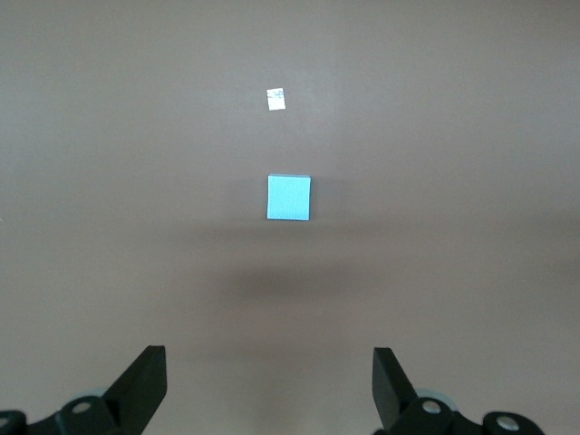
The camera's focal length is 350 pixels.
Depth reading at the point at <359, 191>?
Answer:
55.0 centimetres.
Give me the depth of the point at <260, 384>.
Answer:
61.5 centimetres.
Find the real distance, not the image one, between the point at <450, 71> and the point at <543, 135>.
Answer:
17.4 centimetres.
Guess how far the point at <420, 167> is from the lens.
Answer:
54.2 centimetres.
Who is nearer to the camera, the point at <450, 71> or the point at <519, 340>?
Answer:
The point at <450, 71>.
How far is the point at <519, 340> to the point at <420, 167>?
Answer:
35.4 centimetres.
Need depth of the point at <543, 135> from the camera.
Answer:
52.8 centimetres.
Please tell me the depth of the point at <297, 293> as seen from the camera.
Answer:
58.3 centimetres.
